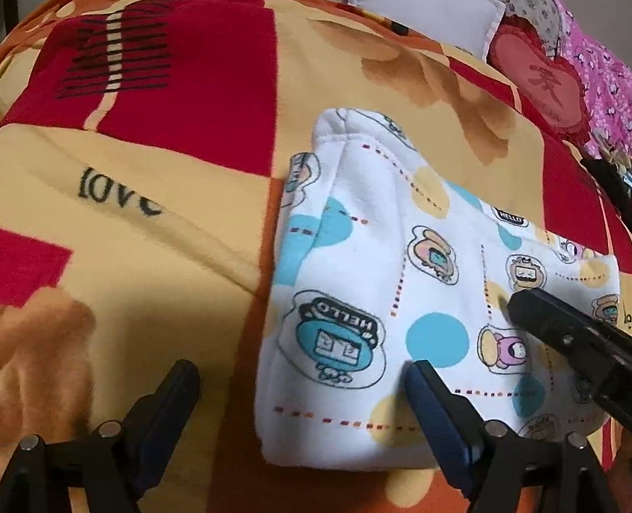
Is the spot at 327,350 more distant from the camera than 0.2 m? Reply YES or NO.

NO

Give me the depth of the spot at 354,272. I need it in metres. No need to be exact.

Roughly 0.11 m

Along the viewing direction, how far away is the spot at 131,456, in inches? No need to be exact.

Roughly 2 in

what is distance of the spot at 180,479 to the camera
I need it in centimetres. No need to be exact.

Roughly 9 cm

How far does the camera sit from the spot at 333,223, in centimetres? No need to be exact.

Roughly 12 cm

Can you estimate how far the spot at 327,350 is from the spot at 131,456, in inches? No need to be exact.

Roughly 3 in

